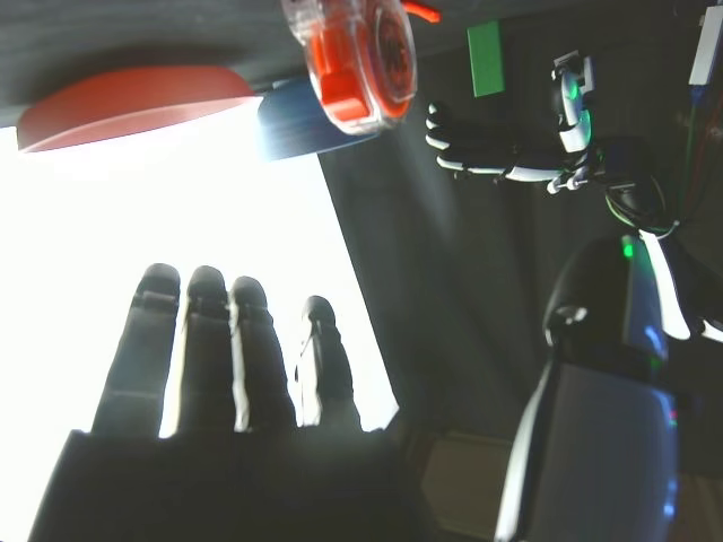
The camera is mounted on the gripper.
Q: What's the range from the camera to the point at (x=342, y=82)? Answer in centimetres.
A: 11.7 cm.
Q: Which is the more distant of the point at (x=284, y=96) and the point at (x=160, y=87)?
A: The point at (x=284, y=96).
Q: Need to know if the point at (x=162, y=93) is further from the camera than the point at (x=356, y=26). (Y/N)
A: Y.
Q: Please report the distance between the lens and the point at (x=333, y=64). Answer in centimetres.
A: 11.5 cm.
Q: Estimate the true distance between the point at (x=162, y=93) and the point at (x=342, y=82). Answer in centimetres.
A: 8.7 cm.
